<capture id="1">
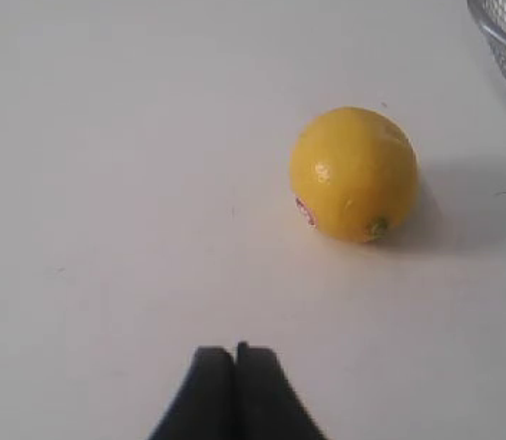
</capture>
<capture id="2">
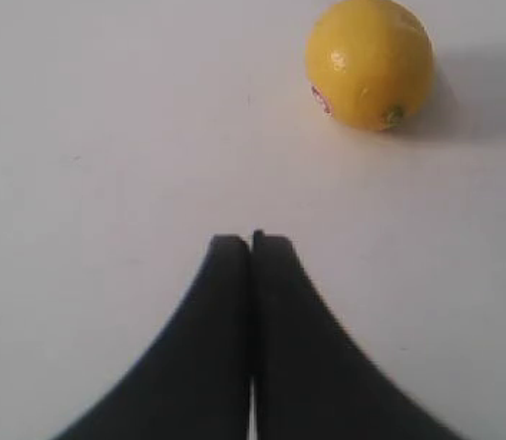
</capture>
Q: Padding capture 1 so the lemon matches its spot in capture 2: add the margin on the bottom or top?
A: bottom
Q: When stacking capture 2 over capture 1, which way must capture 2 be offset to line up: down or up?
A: down
